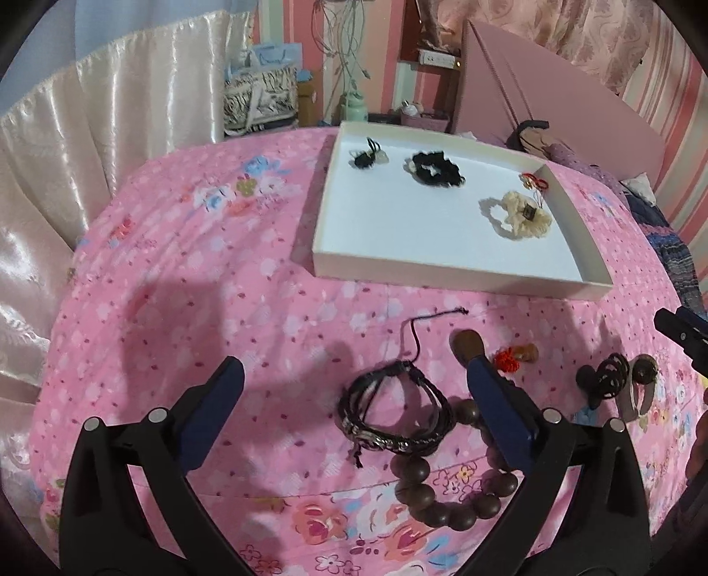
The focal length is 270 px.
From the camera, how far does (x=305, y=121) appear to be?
2.502 ft

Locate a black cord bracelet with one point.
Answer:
(394,416)

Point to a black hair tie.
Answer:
(365, 157)

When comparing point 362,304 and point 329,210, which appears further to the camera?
point 329,210

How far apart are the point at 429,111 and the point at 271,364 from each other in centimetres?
119.1

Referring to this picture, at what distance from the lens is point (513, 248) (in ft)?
0.852

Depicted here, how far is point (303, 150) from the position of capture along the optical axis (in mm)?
330

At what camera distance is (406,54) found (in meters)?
0.769

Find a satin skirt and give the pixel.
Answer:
[66, 177]

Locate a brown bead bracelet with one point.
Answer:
(447,491)

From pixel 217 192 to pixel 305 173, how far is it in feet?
0.347

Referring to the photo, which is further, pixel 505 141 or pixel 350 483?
pixel 505 141

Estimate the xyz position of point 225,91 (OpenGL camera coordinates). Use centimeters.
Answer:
(-31.9, 48.0, -50.3)

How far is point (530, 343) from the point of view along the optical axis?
20.1cm

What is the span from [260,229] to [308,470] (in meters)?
0.209

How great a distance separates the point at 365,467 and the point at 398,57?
3.914ft

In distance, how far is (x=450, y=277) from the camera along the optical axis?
21.1 centimetres

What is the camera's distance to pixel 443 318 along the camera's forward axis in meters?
0.212

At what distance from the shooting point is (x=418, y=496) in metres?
0.127

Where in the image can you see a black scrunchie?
(436, 168)

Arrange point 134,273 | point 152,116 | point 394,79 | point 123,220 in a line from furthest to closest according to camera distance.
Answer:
point 394,79 > point 152,116 > point 123,220 > point 134,273

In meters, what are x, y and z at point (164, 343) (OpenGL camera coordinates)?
(-0.150, -0.048, -0.176)

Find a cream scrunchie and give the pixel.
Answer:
(519, 216)
